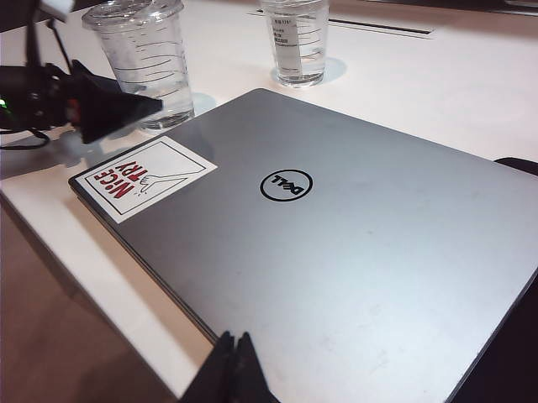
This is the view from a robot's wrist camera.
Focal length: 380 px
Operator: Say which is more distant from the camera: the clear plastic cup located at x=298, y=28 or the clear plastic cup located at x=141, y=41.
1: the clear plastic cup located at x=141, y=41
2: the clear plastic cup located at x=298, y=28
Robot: 2: the clear plastic cup located at x=298, y=28
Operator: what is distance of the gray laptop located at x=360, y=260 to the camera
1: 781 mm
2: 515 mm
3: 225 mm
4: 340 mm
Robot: 3: 225 mm
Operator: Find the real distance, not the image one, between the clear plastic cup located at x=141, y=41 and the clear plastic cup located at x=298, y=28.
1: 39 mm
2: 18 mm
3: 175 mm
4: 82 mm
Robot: 3: 175 mm
